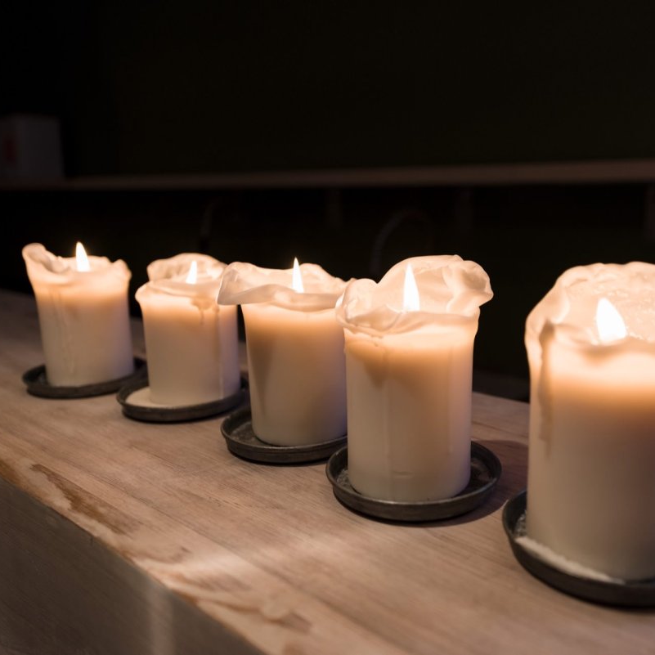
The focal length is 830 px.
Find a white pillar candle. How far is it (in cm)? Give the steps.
Pixel: (613, 421)
Opposite edges: (607, 576), (619, 265)
Span in pixels = √((619 - 607)² + (576 - 265)²) = 311 px
Real span ≈ 13.4 cm
Distance = focal length × real span / span in pixels = 830 × 13.4 / 311 = 35.8 cm
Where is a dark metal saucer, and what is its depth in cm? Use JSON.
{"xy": [633, 589], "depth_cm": 34.4}
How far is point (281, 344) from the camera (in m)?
0.479
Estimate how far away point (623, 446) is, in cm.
34.7
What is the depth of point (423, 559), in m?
0.387
